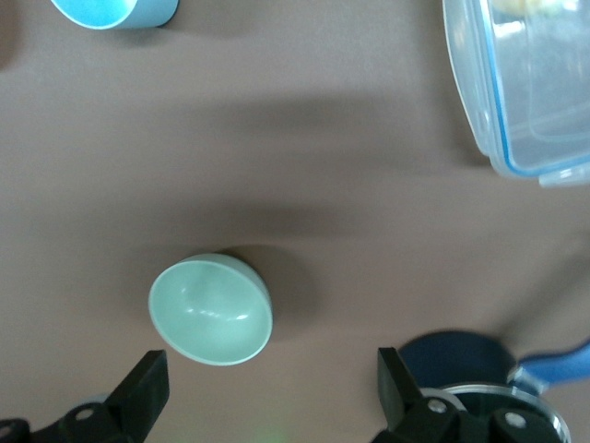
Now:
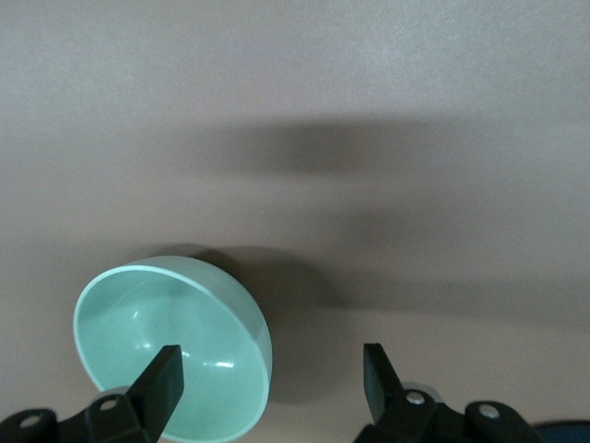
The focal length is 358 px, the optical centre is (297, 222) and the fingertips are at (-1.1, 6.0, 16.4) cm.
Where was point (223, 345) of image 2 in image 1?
[241, 305]
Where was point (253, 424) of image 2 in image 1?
[261, 348]
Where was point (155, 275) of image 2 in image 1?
[194, 265]
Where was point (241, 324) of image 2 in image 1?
[253, 286]
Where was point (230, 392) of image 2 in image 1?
[245, 333]
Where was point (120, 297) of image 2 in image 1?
[173, 281]
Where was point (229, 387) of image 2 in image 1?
[244, 330]
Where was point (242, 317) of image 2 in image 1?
[254, 282]
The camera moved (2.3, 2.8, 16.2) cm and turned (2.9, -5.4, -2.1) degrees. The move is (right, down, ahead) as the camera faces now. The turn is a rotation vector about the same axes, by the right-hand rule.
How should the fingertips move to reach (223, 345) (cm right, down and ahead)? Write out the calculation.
In image 1: (241, 305)
Lens distortion: small
Without the rotation = (241, 305) rotated by (-2.9, 5.4, 2.1) degrees = (271, 322)
Shift in x = 271 - 223 = 48 px
Pixels from centre = 271 - 297 = -26 px
Depth = (focal length · move right - pixels from centre · move ahead) / shift = (358 · 2.3 - (-26) · 16.2) / 48 = (823.4 - (-421.2)) / 48 = 1244.6 / 48 = 25.9 cm
Right of the camera = (x - centre x) · depth / focal length = (223 - 297) · 25.9 / 358 = -5.4 cm
Down from the camera = (y - centre y) · depth / focal length = (345 - 222) · 25.9 / 358 = 8.9 cm
From the fingertips = (right, down, depth) - fingertips = (-5.4, 8.9, 25.9) - (-1.1, 6.0, 16.4) = (-4.3, 2.9, 9.5) cm
Would closing now pinch that exact spot? no
